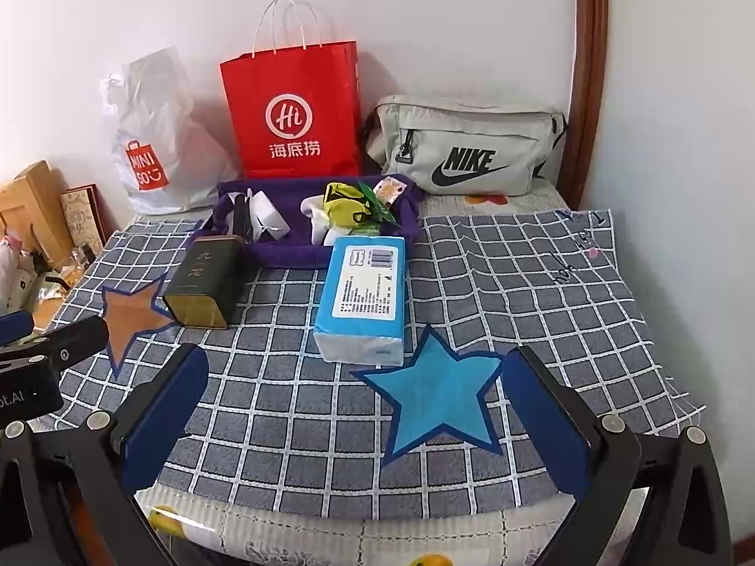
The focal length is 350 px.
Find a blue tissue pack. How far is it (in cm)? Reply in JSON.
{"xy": [359, 325], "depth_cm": 34.0}
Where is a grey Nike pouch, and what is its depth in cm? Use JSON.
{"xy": [454, 146], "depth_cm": 57.7}
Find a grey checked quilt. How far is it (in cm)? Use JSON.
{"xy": [284, 432], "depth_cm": 30.5}
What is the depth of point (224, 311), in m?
0.404
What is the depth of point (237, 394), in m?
0.339
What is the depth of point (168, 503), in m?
0.234
